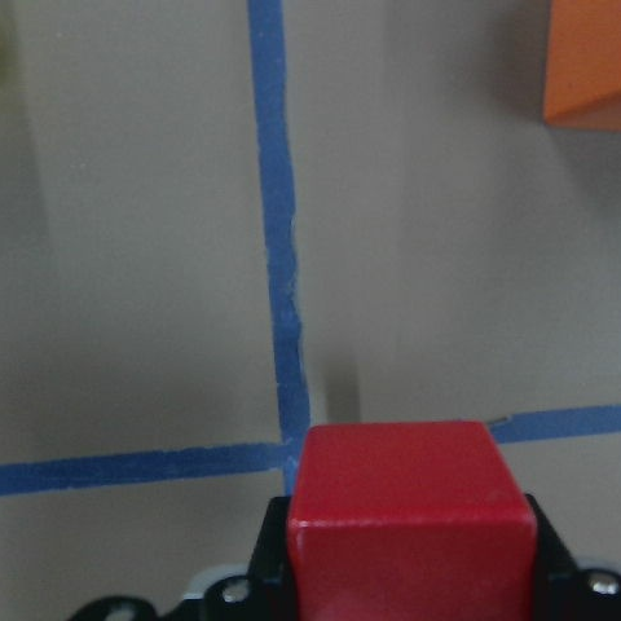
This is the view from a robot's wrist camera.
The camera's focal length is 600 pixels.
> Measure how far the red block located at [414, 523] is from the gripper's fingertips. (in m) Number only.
0.036
